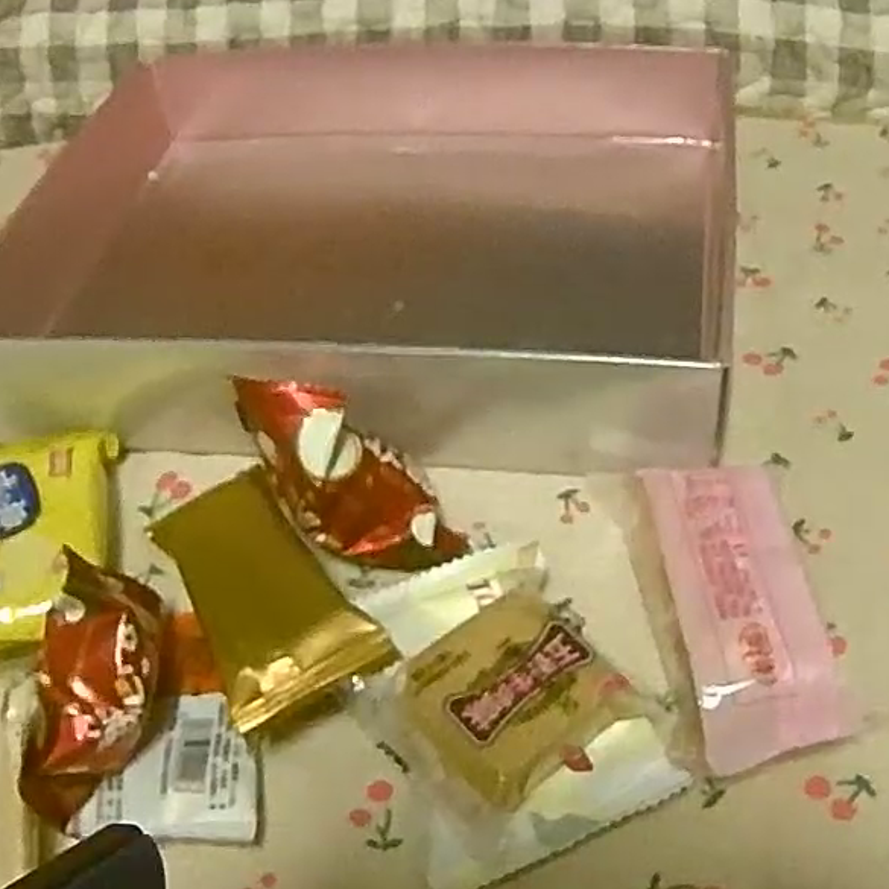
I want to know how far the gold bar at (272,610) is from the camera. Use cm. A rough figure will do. The depth is 28 cm.
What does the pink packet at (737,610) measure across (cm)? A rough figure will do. 3 cm or so.
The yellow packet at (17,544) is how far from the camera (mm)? Around 303 mm.
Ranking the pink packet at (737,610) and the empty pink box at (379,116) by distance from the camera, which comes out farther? The empty pink box lies farther out.
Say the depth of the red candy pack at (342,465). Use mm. Roughly 286 mm from the viewpoint.
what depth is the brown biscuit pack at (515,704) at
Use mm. 244 mm from the camera.
